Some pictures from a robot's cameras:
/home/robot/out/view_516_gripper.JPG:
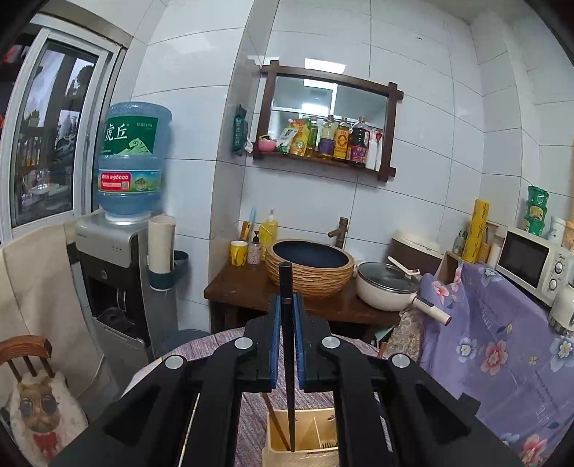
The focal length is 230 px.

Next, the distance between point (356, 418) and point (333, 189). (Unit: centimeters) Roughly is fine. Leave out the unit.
115
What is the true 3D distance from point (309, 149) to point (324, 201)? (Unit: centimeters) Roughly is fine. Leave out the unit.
29
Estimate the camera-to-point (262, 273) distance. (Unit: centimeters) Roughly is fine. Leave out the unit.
101
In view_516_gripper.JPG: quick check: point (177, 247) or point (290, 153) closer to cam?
point (177, 247)
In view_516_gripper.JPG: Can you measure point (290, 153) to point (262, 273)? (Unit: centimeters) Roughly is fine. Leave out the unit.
57
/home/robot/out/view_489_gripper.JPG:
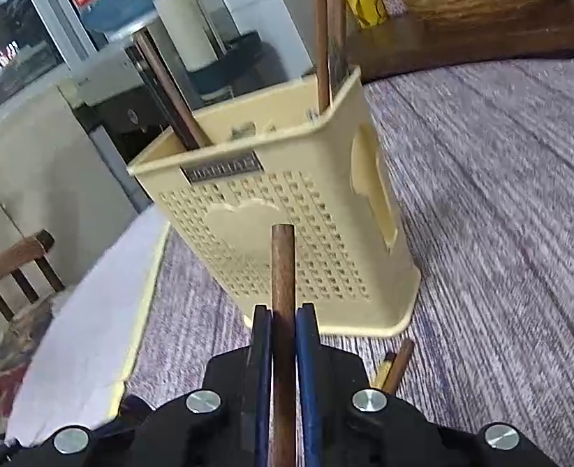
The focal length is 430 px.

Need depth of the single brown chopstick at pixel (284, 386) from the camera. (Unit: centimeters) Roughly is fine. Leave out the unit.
12
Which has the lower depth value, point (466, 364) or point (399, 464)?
point (399, 464)
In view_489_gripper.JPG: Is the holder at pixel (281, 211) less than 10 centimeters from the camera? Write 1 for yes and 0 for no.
0
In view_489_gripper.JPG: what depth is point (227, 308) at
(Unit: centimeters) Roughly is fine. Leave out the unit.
36
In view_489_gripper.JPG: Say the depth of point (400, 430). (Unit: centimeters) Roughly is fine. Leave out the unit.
7
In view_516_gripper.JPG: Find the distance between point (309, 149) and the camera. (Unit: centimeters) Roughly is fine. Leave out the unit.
103
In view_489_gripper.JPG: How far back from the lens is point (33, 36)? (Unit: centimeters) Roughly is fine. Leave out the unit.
91
